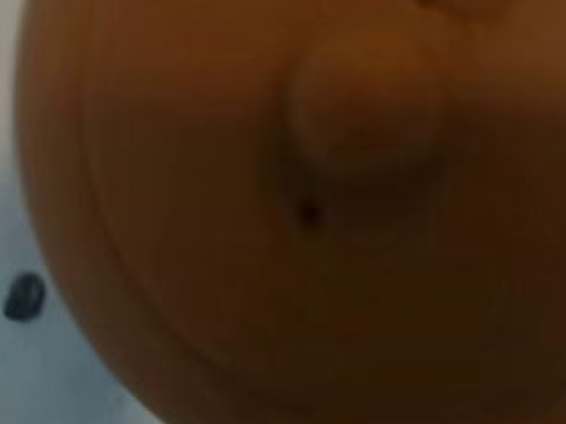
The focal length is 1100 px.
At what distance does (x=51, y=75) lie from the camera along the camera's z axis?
4.48 inches

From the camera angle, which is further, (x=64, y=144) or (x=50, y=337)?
(x=50, y=337)

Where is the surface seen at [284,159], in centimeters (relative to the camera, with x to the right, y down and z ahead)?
(0.0, -0.5, 10.1)

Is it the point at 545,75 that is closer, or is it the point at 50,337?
the point at 545,75

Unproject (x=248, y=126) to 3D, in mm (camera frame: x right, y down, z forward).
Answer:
(-3, -8, 102)

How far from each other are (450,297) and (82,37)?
4.3cm

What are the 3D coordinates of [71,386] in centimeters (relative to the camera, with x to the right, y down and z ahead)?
(-3.4, 2.8, 18.0)

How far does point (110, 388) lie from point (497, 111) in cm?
10.2

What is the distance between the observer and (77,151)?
0.364 ft

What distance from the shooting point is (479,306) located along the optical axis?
0.326 feet

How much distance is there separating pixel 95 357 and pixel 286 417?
7.6 centimetres

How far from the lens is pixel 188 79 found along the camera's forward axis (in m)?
0.104

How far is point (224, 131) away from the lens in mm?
103

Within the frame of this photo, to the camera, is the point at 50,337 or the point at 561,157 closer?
the point at 561,157

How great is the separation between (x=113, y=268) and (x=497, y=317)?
38mm

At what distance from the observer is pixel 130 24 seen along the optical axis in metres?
0.107

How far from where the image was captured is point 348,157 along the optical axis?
96 mm

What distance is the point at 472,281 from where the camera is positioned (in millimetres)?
99

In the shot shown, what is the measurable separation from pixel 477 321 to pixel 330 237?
0.016m

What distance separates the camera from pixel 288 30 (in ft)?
0.329
